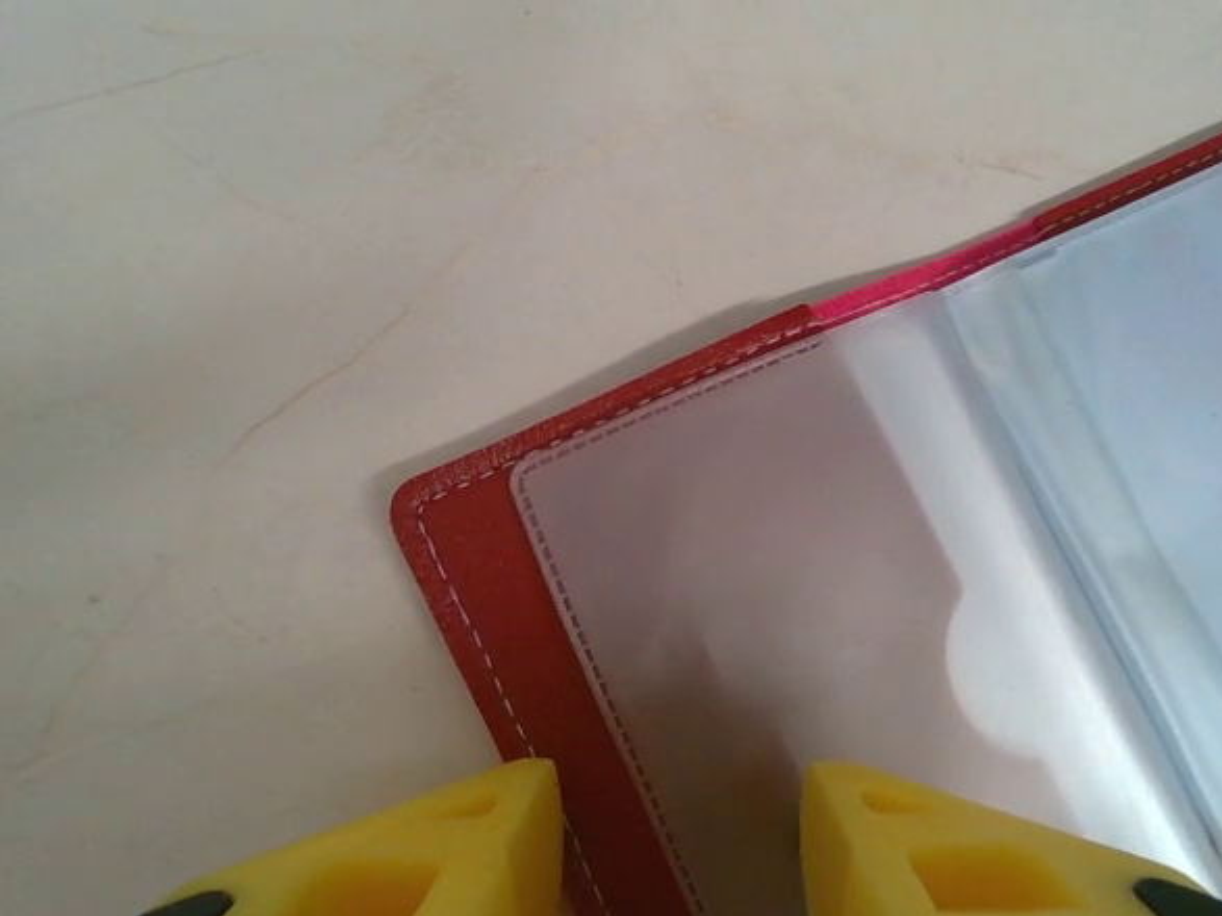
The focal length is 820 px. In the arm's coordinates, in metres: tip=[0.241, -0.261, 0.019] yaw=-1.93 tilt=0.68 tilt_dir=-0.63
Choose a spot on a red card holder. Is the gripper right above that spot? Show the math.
Red card holder: at (479, 556)
Where the gripper would land: (672, 796)
Gap right in the picture ≈ -0.024 m
Gap up in the picture ≈ 0.029 m
Picture right, in the arm's axes = (cos(yaw), sin(yaw)) = (cos(-1.93), sin(-1.93)) = (-0.352, -0.936)
Picture up, in the arm's axes = (-sin(yaw), cos(yaw)) = (0.936, -0.352)
Move = gap right * picture right + gap up * picture up = -0.024 * (-0.352, -0.936) + 0.029 * (0.936, -0.352) = (0.036, 0.012) m
Goal = tip + move = (0.241, -0.261) + (0.036, 0.012) = (0.277, -0.249) m
Length of the move = sqrt(0.036^2 + 0.012^2) = 0.038 m
Lined up (within 0.02 m)? 0.038 >= 0.02, so no
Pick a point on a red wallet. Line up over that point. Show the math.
Red wallet: at (783, 552)
Where the gripper would land: (672, 796)
Gap right in the picture ≈ 0.014 m
Gap up in the picture ≈ 0.030 m
Picture right, in the arm's axes = (cos(yaw), sin(yaw)) = (cos(-1.93), sin(-1.93)) = (-0.352, -0.936)
Picture up, in the arm's axes = (-sin(yaw), cos(yaw)) = (0.936, -0.352)
Move = gap right * picture right + gap up * picture up = 0.014 * (-0.352, -0.936) + 0.030 * (0.936, -0.352) = (0.023, -0.024) m
Goal = tip + move = (0.241, -0.261) + (0.023, -0.024) = (0.264, -0.285) m
Length of the move = sqrt(0.023^2 + (-0.024)^2) = 0.033 m
Lined up to begin with (within 0.02 m)? 0.033 >= 0.02, so no
